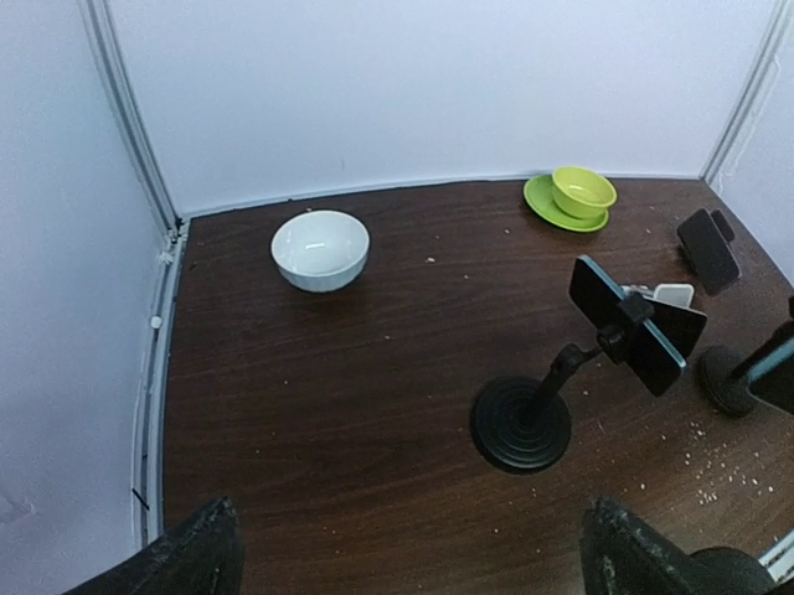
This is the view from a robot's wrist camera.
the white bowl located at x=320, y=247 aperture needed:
11.9 centimeters
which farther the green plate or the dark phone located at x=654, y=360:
the green plate
